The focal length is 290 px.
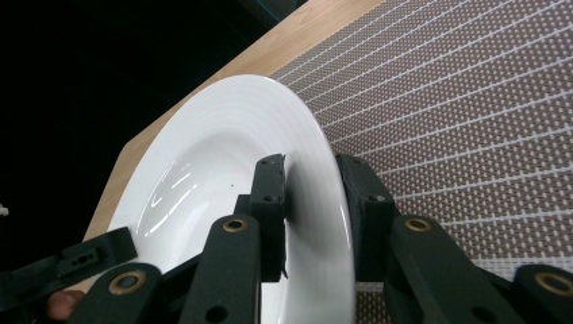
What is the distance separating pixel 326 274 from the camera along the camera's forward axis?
7.1cm

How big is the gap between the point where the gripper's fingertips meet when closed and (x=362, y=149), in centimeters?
4.5

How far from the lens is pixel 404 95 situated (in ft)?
0.46

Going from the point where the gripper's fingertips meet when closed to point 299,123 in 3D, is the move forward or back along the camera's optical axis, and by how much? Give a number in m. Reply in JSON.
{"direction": "back", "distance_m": 0.018}

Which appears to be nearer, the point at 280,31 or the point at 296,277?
the point at 296,277

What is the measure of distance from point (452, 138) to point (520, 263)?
49 mm

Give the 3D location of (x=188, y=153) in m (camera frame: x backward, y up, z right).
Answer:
(-0.192, 0.006, -0.064)

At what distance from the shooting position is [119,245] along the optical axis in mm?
198

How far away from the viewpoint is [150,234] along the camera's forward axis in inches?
8.16

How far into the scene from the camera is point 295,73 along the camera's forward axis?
21.9 centimetres

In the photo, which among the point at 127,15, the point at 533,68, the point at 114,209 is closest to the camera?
the point at 533,68

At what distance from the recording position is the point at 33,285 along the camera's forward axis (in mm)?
173

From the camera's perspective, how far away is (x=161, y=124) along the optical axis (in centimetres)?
43.2

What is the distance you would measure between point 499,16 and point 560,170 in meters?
0.07

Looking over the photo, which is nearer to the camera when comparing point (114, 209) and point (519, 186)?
point (519, 186)

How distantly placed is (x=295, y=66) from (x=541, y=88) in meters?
0.15

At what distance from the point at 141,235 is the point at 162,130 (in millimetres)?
76

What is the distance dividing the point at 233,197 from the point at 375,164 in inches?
3.30

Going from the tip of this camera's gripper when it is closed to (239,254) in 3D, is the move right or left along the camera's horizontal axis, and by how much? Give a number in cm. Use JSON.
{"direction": "left", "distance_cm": 1.8}

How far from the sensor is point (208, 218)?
0.609ft

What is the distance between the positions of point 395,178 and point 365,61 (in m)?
0.08

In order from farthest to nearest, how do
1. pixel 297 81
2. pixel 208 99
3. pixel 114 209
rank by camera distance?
pixel 114 209 > pixel 297 81 > pixel 208 99

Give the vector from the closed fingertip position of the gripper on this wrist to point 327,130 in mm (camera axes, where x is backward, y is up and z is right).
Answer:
(-56, 25, 15)

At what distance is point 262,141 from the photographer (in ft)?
0.39

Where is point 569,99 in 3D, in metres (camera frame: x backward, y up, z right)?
(-0.093, 0.020, 0.090)

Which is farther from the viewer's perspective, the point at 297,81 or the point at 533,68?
the point at 297,81

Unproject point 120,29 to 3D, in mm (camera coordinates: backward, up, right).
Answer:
(-1070, 487, -605)
